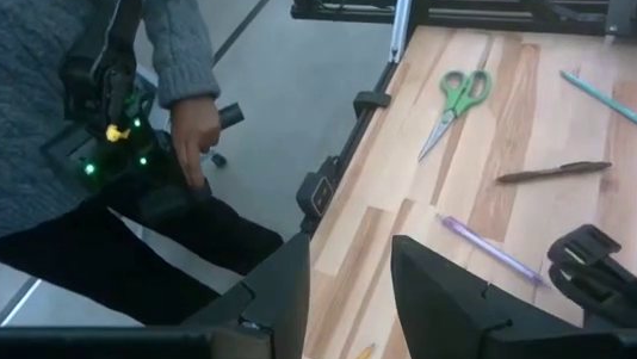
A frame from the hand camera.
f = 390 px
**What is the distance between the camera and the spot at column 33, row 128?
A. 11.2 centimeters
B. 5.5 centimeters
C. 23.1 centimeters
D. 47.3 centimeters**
D. 47.3 centimeters

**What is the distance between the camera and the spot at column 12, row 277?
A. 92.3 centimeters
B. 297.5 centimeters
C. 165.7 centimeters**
C. 165.7 centimeters

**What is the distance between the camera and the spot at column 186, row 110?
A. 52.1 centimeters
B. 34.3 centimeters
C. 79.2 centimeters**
A. 52.1 centimeters

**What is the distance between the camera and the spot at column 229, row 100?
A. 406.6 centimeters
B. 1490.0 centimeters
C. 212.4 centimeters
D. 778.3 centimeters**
C. 212.4 centimeters

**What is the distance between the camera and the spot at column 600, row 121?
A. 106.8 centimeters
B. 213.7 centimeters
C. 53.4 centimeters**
C. 53.4 centimeters

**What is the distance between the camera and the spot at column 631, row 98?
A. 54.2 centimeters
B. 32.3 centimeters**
A. 54.2 centimeters

